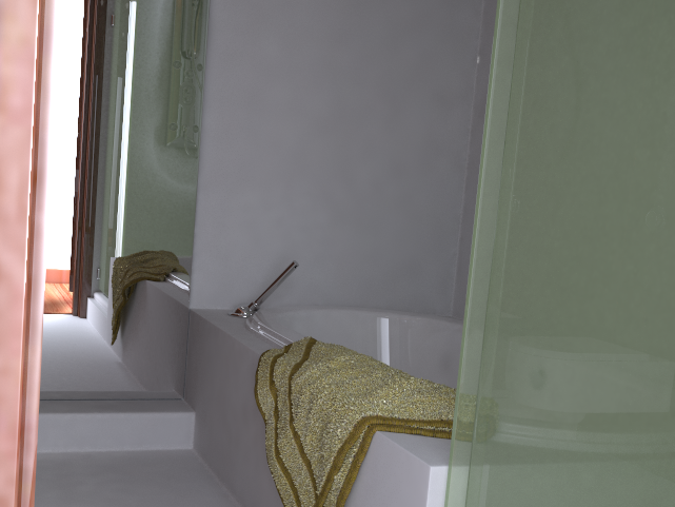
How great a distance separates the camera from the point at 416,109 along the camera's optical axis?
3507 millimetres

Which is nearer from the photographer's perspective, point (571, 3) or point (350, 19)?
point (571, 3)

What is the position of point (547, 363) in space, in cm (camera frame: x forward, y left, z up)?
(143, -32, -17)

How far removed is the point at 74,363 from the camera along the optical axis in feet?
10.1

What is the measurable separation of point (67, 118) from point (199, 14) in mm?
563

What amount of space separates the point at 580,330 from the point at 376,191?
2.15m

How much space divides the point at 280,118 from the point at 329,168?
0.25 m

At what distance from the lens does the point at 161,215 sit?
3.15m

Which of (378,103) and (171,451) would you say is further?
(378,103)

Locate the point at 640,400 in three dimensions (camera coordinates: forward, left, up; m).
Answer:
(1.24, -0.40, -0.19)

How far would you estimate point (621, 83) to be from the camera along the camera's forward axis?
1.32 m

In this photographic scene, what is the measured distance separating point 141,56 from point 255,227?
27.4 inches

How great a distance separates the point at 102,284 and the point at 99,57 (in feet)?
2.43

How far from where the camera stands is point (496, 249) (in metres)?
1.58

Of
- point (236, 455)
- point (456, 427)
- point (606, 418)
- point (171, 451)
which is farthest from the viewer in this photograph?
point (171, 451)

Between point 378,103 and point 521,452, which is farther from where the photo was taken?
point 378,103

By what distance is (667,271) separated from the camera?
1214mm

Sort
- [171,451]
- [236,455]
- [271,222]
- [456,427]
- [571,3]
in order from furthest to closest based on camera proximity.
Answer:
[271,222], [171,451], [236,455], [456,427], [571,3]

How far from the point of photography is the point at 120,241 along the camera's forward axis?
10.2 ft

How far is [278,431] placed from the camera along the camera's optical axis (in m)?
2.18

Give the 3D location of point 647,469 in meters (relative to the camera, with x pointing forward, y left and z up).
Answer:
(1.22, -0.40, -0.28)

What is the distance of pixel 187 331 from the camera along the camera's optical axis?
3242 millimetres

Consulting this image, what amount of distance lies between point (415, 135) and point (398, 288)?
0.57 meters
